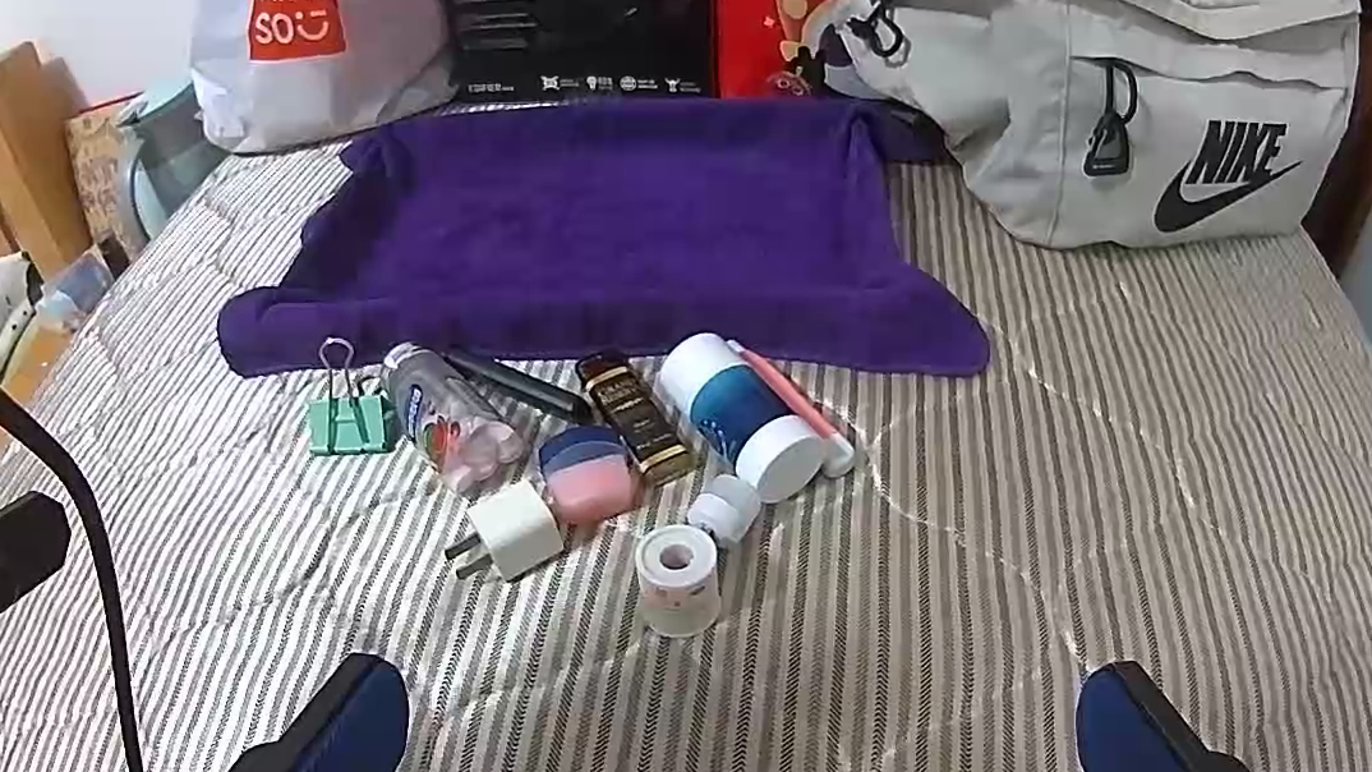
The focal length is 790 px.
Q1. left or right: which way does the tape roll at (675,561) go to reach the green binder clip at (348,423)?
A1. left

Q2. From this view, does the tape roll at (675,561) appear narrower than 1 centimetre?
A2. no

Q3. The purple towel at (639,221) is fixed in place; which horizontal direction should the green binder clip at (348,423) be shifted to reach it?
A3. right

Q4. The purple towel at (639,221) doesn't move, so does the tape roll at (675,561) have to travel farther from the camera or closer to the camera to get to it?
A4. farther

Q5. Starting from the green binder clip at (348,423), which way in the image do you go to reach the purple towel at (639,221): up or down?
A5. up

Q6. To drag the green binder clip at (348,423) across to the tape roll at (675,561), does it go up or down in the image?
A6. down

